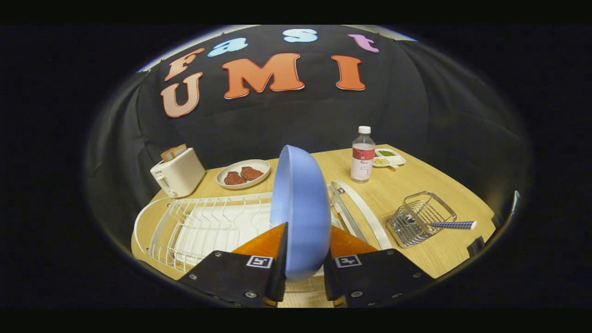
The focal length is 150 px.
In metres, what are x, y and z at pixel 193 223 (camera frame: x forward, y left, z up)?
(0.305, 0.278, -0.153)

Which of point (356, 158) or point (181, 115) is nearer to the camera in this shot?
point (356, 158)

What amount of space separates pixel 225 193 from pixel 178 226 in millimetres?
200

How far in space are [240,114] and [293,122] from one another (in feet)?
0.796

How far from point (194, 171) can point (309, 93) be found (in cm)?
60.6

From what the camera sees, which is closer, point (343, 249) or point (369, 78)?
point (343, 249)

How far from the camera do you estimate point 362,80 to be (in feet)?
1.790

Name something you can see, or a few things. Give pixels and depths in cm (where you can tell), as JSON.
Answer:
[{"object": "small condiment dish", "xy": [389, 158], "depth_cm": 49.7}, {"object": "spoon", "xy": [451, 225]}, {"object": "wooden table", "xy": [444, 185]}, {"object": "white dish rack", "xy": [208, 226], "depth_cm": 30.0}, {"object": "blue plate", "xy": [298, 208], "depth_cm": 8.9}, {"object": "toaster", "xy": [178, 172], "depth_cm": 40.0}]

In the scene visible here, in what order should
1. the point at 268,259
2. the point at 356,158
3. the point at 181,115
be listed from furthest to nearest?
the point at 181,115 > the point at 356,158 > the point at 268,259

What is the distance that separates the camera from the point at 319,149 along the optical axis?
72.4 cm

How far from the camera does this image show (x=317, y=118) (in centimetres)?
64.1

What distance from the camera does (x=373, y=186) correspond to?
1.246 feet

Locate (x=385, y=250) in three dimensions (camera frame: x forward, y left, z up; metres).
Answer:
(0.069, -0.053, -0.055)

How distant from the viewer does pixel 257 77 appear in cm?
50.6

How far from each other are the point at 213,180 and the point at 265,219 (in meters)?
0.352

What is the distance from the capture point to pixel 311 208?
0.091m

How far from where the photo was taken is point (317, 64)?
19.41 inches

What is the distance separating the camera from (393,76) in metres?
0.516
